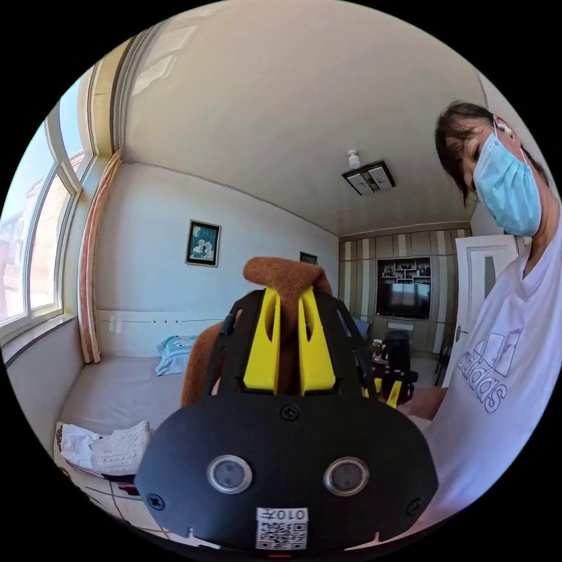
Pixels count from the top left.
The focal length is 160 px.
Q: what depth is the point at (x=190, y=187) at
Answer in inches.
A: Close to 84.6 inches.
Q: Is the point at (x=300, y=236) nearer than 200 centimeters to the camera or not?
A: no
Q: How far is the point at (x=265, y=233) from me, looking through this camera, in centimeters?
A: Its depth is about 310.8 centimeters.
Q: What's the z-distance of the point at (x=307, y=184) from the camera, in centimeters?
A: Somewhere near 253.4 centimeters.
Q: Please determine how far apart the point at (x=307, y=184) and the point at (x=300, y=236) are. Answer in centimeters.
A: About 137.9 centimeters.
